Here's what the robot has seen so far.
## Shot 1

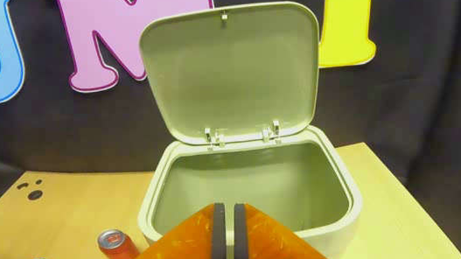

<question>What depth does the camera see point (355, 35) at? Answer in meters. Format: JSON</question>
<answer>{"estimate_m": 0.508}</answer>
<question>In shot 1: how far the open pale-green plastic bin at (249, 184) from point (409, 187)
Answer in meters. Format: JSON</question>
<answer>{"estimate_m": 0.692}</answer>
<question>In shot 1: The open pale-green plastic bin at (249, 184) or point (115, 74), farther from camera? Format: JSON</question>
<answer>{"estimate": "point (115, 74)"}</answer>
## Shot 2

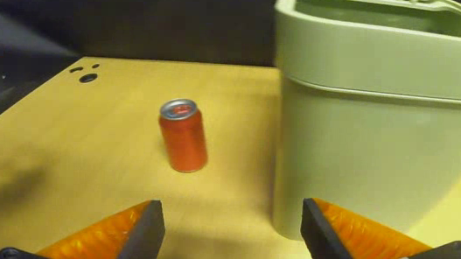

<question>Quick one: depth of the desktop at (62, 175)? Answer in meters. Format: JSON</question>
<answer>{"estimate_m": 0.419}</answer>
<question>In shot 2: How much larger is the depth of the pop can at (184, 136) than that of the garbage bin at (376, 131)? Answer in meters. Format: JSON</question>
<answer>{"estimate_m": 0.213}</answer>
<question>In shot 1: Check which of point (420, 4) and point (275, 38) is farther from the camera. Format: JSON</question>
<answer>{"estimate": "point (420, 4)"}</answer>
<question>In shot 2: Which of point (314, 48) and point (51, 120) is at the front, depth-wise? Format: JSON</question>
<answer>{"estimate": "point (314, 48)"}</answer>
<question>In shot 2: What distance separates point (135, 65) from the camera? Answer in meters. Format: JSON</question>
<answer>{"estimate_m": 0.767}</answer>
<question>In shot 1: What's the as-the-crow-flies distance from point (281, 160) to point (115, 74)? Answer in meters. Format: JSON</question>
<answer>{"estimate_m": 0.375}</answer>
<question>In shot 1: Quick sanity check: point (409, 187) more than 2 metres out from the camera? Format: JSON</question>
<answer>{"estimate": false}</answer>
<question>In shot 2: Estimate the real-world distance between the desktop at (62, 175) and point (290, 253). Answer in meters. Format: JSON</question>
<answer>{"estimate_m": 0.383}</answer>
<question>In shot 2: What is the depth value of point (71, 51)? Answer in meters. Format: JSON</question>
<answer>{"estimate_m": 0.772}</answer>
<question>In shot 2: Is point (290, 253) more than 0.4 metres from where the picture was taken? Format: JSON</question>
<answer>{"estimate": false}</answer>
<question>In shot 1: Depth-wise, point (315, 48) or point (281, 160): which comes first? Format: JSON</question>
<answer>{"estimate": "point (315, 48)"}</answer>
